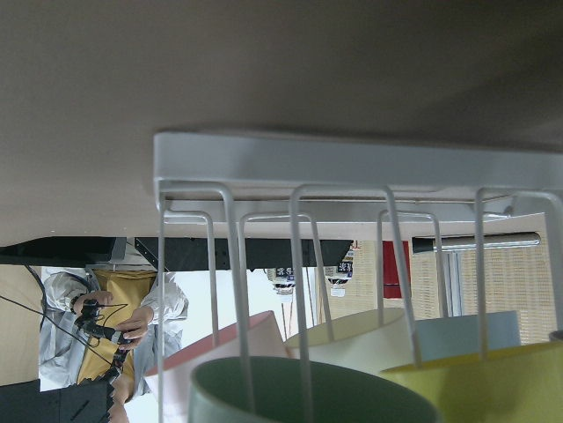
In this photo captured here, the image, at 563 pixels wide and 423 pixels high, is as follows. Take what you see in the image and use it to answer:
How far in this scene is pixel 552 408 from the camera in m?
0.16

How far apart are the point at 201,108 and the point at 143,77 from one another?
0.02m

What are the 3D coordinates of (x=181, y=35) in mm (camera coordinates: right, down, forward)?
(-18, -32, 73)

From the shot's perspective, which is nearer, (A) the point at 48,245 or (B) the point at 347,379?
(B) the point at 347,379

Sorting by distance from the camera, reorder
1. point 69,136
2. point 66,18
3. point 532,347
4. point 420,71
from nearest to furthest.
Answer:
point 66,18
point 420,71
point 69,136
point 532,347

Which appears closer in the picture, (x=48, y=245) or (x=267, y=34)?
(x=267, y=34)

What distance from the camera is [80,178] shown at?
183 millimetres

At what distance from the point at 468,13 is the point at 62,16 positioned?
67 millimetres

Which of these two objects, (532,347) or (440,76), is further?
(532,347)

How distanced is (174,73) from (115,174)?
0.341 feet

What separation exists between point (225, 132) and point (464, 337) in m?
0.18

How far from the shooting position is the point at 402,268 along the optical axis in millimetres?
175

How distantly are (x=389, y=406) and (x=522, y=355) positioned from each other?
0.06 m

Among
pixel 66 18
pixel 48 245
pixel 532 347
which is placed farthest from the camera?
pixel 48 245

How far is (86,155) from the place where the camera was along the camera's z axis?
14.8 cm

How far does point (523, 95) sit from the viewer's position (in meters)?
0.10

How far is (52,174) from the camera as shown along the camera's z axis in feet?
0.58

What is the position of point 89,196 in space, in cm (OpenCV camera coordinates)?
(-11.0, -1.0, 23.3)

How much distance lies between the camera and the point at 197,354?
20.1cm

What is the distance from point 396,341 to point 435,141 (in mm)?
116

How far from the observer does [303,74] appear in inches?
3.52

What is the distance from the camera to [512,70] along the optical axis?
9.0cm

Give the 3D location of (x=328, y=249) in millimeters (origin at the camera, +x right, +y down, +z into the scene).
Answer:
(83, 64, 728)
